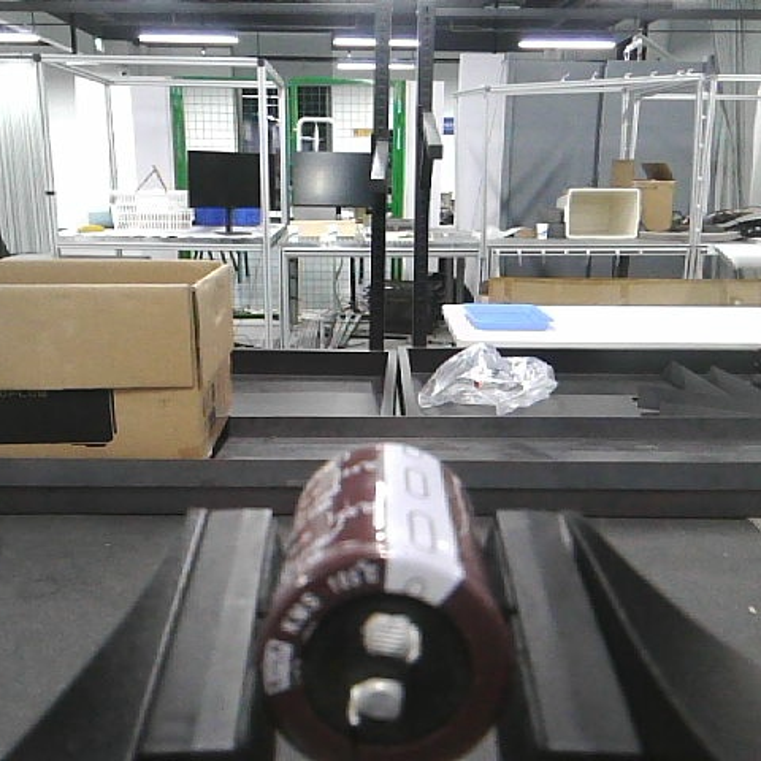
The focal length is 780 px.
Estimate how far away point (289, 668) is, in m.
0.086
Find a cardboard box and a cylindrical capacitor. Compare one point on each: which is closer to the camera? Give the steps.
Cardboard box: pixel (48, 357), depth ≈ 95.4 cm
Cylindrical capacitor: pixel (386, 641), depth ≈ 8.7 cm
Depths: 8.7 < 95.4
Answer: cylindrical capacitor
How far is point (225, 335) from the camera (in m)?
1.107
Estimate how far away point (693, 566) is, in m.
0.870
